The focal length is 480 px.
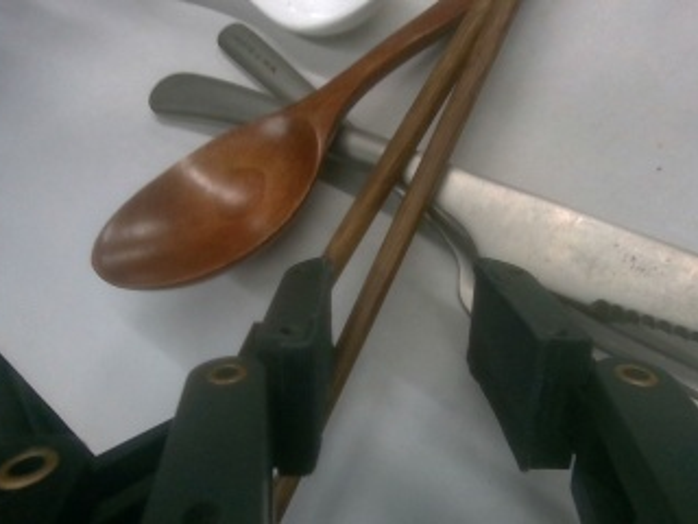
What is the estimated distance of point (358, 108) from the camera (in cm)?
15.6

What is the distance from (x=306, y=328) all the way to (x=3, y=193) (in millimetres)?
171

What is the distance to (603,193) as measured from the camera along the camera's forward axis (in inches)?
4.94

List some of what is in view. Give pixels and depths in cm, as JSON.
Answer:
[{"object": "wooden spoon", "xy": [214, 206], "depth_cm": 12.1}, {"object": "serrated table knife", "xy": [638, 284], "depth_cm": 9.9}]

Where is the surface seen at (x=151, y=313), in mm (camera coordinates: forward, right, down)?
(146, -60, 16)

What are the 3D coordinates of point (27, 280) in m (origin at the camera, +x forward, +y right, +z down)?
(0.164, -0.110, 0.006)

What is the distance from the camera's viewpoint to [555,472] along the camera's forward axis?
0.104 metres

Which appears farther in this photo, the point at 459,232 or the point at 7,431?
the point at 7,431

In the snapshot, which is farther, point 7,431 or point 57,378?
point 7,431

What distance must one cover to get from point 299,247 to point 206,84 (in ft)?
0.245

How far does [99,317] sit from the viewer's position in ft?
0.493

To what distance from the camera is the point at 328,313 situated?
0.286 ft

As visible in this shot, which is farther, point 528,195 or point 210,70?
point 210,70

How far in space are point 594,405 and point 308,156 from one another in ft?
0.300

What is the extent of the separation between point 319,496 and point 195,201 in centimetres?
7.9

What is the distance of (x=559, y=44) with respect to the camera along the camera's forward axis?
0.146 m

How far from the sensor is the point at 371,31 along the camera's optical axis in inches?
6.59

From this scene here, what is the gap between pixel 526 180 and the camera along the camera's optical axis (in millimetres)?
132
